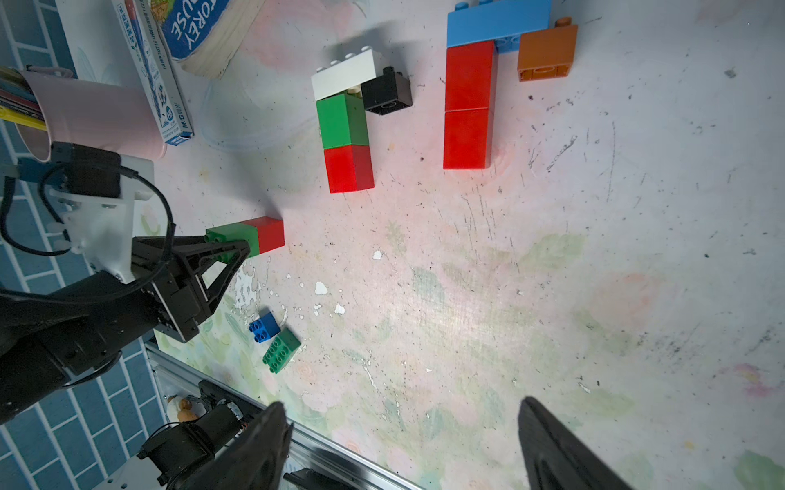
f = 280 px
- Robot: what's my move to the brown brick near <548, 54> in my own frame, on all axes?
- right by 9.5 cm, then up by 11.5 cm, then forward by 14.7 cm
